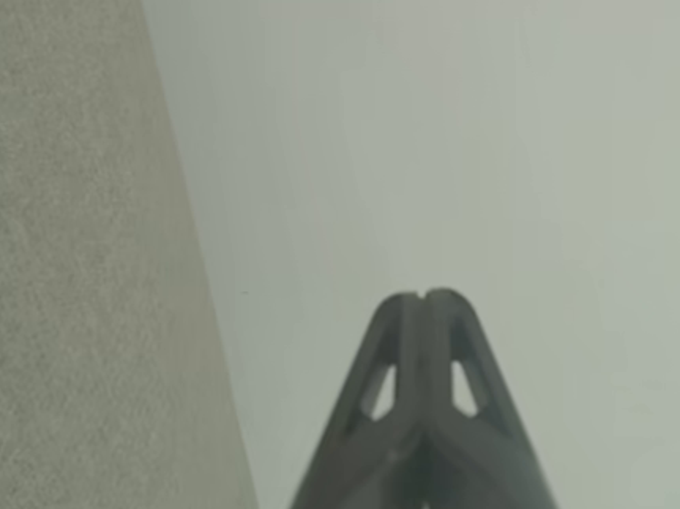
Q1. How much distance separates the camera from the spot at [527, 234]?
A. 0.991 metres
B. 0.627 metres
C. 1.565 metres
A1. B

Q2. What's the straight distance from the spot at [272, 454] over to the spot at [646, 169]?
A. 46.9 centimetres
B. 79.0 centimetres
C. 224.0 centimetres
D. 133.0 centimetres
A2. A

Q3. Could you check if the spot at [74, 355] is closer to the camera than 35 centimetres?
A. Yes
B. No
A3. A

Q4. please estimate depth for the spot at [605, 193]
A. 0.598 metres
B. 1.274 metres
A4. A

